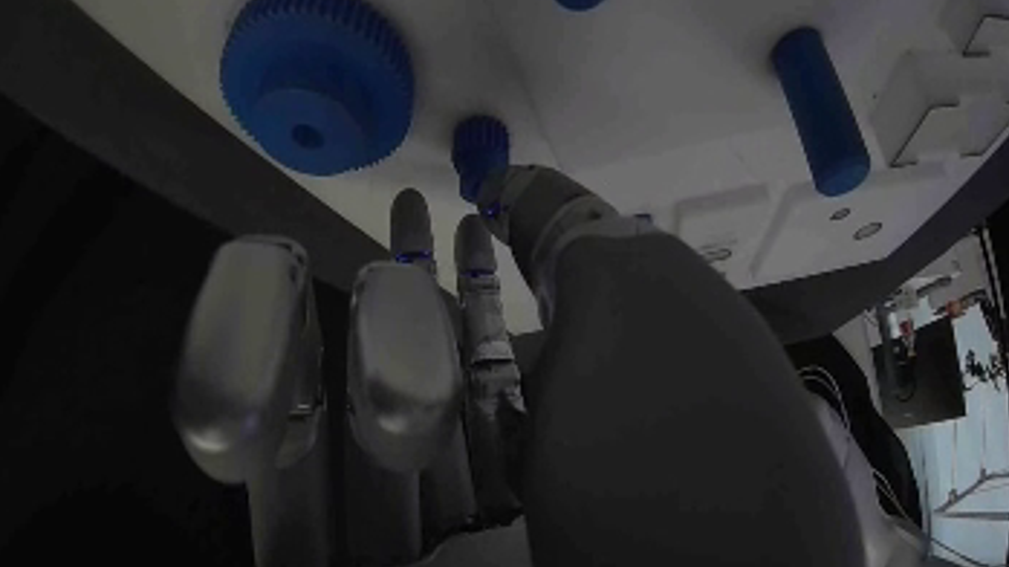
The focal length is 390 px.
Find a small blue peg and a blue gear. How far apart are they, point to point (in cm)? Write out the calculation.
Small blue peg: at (481, 148), depth ≈ 13.1 cm
Blue gear: at (319, 67), depth ≈ 8.9 cm
Gap across the image ≈ 4.0 cm
Depth gap = 13.1 - 8.9 = 4.2 cm
Distance = sqrt(gap across the image^2 + depth gap^2) = sqrt(4.0^2 + 4.2^2) = 5.8 cm
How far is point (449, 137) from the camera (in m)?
0.141
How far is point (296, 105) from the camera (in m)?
0.091
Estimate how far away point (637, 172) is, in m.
0.170
